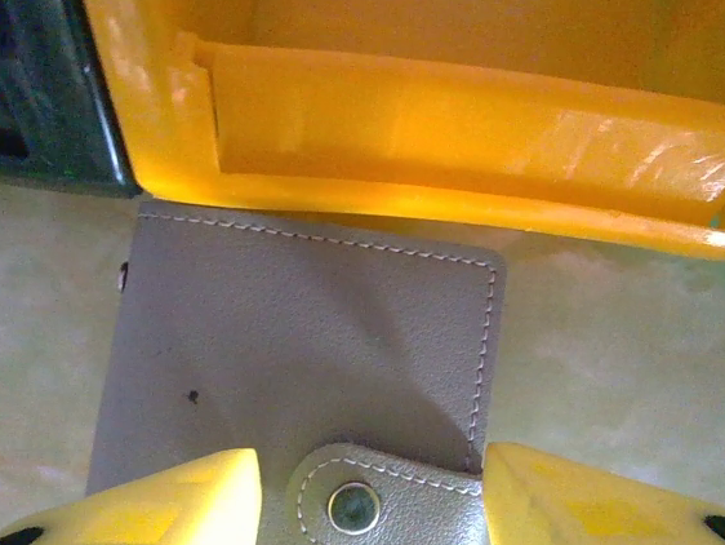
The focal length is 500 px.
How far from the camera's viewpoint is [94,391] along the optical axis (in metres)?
0.115

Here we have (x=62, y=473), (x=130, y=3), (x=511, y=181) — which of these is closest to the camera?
(x=130, y=3)

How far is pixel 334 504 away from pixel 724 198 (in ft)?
0.292

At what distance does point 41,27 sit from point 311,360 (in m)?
0.068

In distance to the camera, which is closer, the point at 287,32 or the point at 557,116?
the point at 557,116

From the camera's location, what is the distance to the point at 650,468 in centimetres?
12.1

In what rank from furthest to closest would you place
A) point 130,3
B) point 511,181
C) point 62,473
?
point 62,473 > point 511,181 > point 130,3

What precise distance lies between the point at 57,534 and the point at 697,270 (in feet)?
0.463

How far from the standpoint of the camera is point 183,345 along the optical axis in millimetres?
98

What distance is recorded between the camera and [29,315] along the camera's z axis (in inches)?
4.54

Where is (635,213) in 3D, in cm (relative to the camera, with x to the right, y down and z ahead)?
(4.9, -1.1, 8.9)

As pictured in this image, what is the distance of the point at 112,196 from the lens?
0.092 m

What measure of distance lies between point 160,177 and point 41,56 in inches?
0.91

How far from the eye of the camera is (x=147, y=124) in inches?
3.05

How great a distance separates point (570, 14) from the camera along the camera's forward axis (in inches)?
4.79

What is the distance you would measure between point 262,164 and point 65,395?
0.076 metres

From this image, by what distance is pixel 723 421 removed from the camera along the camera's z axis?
4.81 inches

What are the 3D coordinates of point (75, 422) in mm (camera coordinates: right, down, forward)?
(-66, 34, 114)

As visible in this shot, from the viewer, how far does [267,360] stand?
0.098m

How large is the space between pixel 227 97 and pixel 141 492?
61 millimetres

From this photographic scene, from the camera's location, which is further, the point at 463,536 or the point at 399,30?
the point at 399,30

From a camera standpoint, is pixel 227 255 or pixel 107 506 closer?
pixel 107 506

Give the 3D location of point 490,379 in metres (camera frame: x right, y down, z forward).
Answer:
(0.026, 0.021, 0.101)
